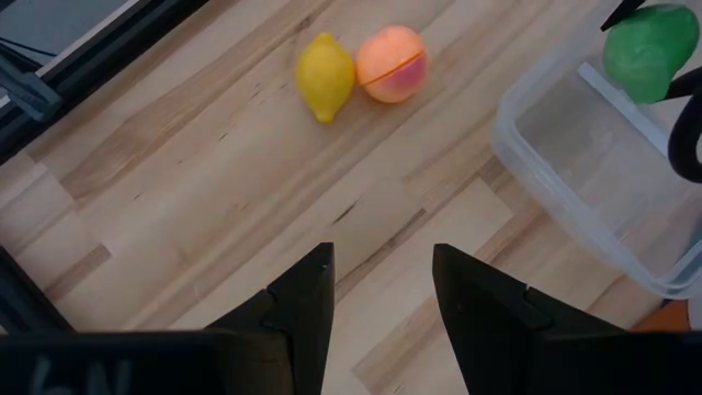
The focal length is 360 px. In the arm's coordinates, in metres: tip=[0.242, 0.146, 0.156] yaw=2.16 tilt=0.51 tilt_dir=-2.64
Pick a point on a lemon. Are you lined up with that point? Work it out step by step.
Lemon: pixel (325, 66)
Spot straight below the gripper: (357, 259)
Error right in the image ≈ -0.023 m
Error up in the image ≈ 0.132 m
Image right, in the arm's axes = (cos(yaw), sin(yaw)) = (cos(2.16), sin(2.16)) = (-0.556, 0.831)
Image up, in the arm's axes = (-sin(yaw), cos(yaw)) = (-0.831, -0.556)
Move = error right × image right + error up × image up = -0.023 × (-0.556, 0.831) + 0.132 × (-0.831, -0.556) = (-0.097, -0.093) m
New position = tip + move = (0.242, 0.146) + (-0.097, -0.093) = (0.145, 0.053) m
Distance to move = √((-0.097)² + (-0.093)²) = 0.134 m
Lined up (within 0.02 m)? 0.134 ≥ 0.02, so no
